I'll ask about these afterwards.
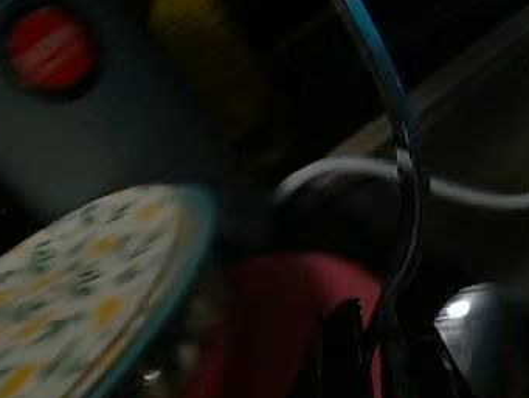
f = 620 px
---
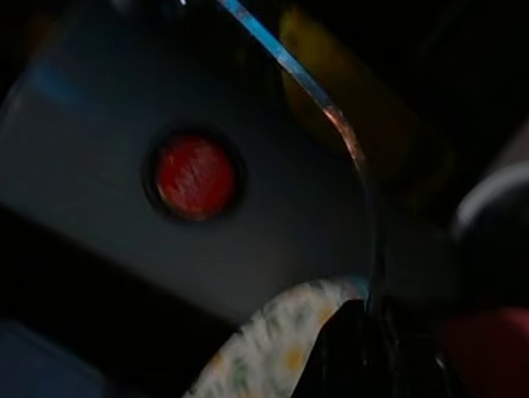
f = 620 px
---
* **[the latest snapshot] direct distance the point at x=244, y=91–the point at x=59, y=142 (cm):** 9
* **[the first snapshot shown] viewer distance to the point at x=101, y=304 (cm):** 22
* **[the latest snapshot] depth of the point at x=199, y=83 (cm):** 30
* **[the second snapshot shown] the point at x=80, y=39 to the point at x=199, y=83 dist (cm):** 5
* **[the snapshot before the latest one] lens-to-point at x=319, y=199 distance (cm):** 42
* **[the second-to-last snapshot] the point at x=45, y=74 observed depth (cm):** 30
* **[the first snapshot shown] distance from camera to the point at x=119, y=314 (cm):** 20
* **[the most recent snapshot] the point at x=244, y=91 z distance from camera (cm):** 31
